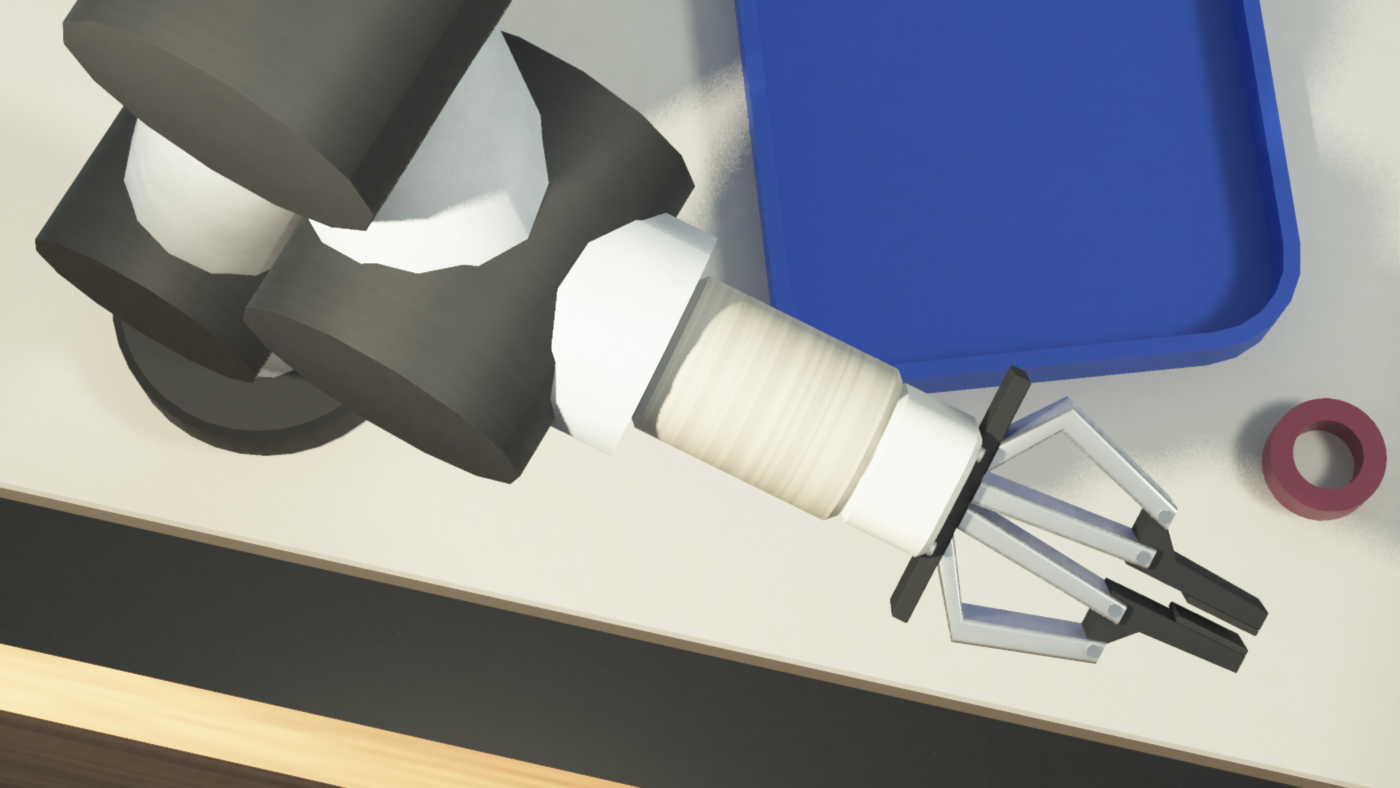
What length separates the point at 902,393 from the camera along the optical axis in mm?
947

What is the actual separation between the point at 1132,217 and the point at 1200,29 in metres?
0.101

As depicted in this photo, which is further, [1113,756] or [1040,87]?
[1113,756]

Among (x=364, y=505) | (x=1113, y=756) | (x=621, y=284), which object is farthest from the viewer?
(x=1113, y=756)

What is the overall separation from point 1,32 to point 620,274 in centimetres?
57.4

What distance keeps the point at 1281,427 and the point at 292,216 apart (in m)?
0.510

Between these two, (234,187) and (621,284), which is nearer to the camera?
(621,284)

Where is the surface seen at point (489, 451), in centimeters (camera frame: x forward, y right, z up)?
(92.2, -6.6, -1.8)

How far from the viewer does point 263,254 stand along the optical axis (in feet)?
3.599

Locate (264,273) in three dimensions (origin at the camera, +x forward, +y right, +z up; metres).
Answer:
(1.148, -0.171, 0.047)

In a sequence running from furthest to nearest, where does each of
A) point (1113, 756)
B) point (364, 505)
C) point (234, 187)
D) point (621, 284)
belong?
point (1113, 756) > point (364, 505) > point (234, 187) > point (621, 284)

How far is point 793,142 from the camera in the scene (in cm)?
137.2

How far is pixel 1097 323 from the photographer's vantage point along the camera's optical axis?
135.2 cm

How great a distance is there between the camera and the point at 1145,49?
1.387 meters

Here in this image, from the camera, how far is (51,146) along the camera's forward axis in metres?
1.369

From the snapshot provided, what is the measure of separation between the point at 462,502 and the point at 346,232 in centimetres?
45.3

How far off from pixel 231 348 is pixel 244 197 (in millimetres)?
170

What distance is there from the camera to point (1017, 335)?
1.350 metres

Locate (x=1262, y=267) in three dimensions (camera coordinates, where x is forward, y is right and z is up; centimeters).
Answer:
(136.0, 26.1, 5.9)

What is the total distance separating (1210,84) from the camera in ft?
4.537

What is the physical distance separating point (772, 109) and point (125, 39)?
23.98 inches

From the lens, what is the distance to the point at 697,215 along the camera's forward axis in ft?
4.479

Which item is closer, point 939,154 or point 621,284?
point 621,284
